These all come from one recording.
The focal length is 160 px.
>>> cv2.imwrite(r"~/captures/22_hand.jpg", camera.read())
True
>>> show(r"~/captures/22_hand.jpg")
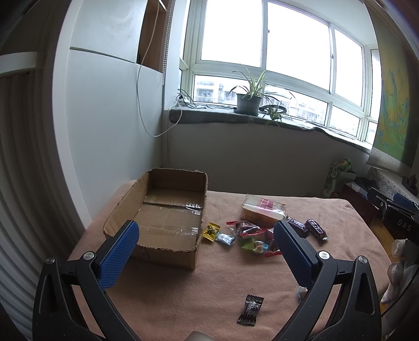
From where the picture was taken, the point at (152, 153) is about 75 cm away.
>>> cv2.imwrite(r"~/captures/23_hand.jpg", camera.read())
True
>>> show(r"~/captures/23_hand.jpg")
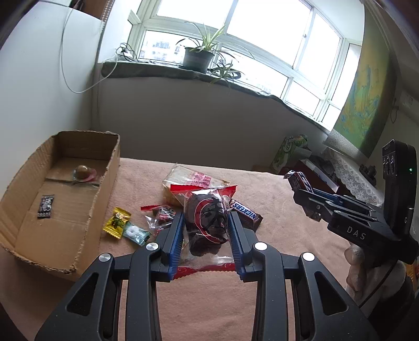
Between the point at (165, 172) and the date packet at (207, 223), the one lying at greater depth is the point at (165, 172).
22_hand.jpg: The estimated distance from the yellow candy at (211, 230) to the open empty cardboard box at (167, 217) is 11 cm.
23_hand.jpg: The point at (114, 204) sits 23 cm from the camera.
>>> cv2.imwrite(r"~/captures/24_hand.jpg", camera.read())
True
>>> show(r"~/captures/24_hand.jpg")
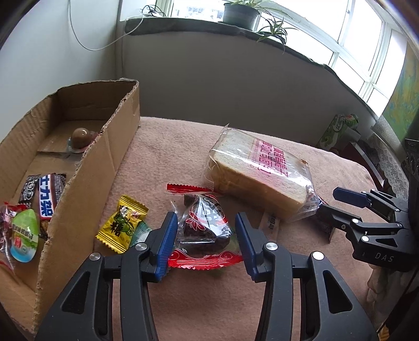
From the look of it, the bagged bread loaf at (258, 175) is 14 cm from the camera.
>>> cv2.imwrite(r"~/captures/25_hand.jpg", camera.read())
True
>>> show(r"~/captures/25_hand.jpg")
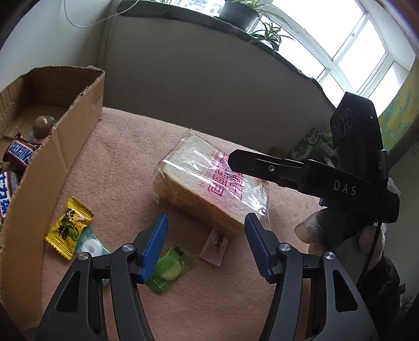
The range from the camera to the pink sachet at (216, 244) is 14 cm.
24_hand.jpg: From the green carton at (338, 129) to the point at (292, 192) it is 87 cm.
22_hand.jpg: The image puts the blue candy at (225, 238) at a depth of 31 cm.
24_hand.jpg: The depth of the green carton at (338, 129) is 64 cm.
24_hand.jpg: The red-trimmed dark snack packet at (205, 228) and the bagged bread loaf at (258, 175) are 7 cm apart.
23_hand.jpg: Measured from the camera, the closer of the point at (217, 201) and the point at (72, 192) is the point at (217, 201).
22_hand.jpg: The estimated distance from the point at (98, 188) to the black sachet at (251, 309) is 42 cm.
